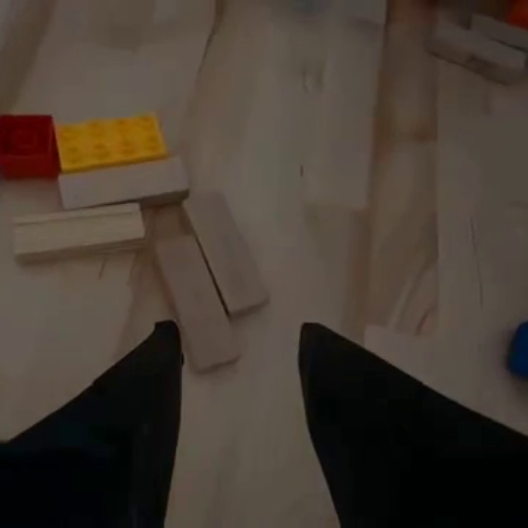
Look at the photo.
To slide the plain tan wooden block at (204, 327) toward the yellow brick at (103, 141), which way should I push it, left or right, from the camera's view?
Left.
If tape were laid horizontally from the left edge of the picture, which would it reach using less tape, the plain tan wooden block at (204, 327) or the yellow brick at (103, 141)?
The yellow brick.
